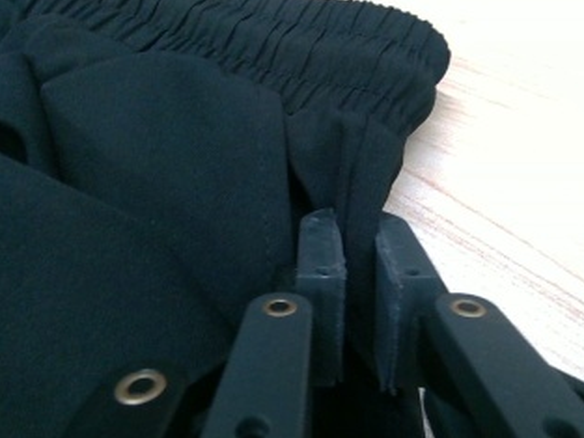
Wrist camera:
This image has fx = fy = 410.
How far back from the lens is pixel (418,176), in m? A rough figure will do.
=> 0.12 metres.
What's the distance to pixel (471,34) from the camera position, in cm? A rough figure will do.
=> 15 centimetres.
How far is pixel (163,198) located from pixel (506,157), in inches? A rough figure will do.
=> 4 inches.
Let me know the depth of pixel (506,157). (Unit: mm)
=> 127 millimetres.
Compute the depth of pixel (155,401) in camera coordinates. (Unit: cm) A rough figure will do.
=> 5 centimetres.
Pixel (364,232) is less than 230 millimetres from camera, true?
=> Yes.
